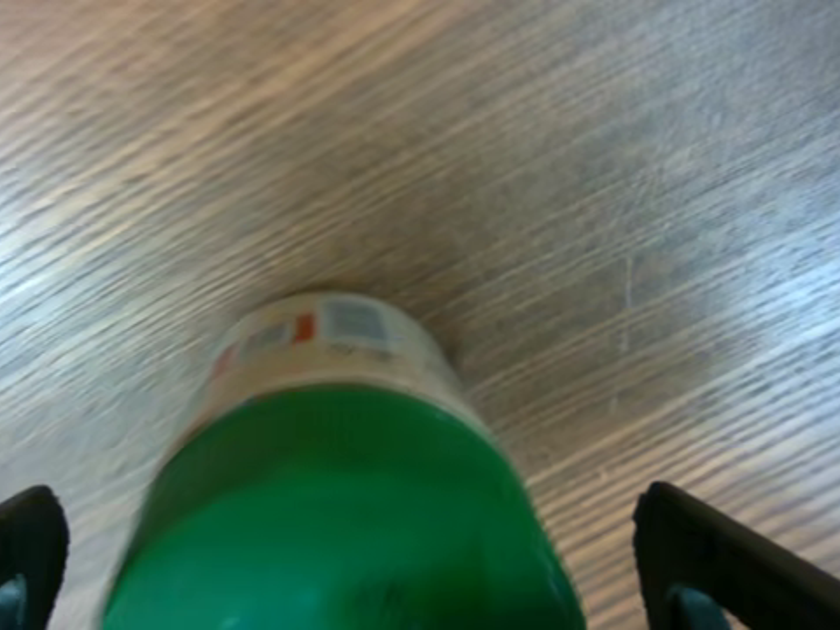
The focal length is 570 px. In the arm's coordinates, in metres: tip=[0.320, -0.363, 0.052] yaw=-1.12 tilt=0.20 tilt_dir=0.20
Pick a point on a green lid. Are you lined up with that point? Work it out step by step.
Green lid: pixel (338, 517)
Spot straight below the gripper: (338, 382)
Offset right in the picture: about -0.002 m
Offset up in the picture: about 0.018 m, ignoring height (the point only appears below the landing spot because of the viewpoint)
Picture right, in the arm's axes = (cos(yaw), sin(yaw)) = (cos(-1.12), sin(-1.12)) = (0.436, -0.900)
Picture up, in the arm's axes = (-sin(yaw), cos(yaw)) = (0.900, 0.436)
Move = offset right * picture right + offset up * picture up = -0.002 * (0.436, -0.900) + 0.018 * (0.900, 0.436) = (0.015, 0.010) m
Goal = tip + move = (0.320, -0.363) + (0.015, 0.010) = (0.335, -0.353) m
Length of the move = sqrt(0.015^2 + 0.010^2) = 0.018 m
Lined up (within 0.02 m)? 0.018 < 0.02, so yes
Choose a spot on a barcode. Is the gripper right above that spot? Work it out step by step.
Barcode: pixel (354, 324)
Spot straight below the gripper: (338, 382)
Offset right in the picture: about 0.002 m
Offset up in the picture: about 0.025 m
Picture right, in the arm's axes = (cos(yaw), sin(yaw)) = (cos(-1.12), sin(-1.12)) = (0.436, -0.900)
Picture up, in the arm's axes = (-sin(yaw), cos(yaw)) = (0.900, 0.436)
Move = offset right * picture right + offset up * picture up = 0.002 * (0.436, -0.900) + 0.025 * (0.900, 0.436) = (0.023, 0.009) m
Goal = tip + move = (0.320, -0.363) + (0.023, 0.009) = (0.343, -0.354) m
Length of the move = sqrt(0.023^2 + 0.009^2) = 0.025 m
Lined up (within 0.02 m)? 0.025 >= 0.02, so no
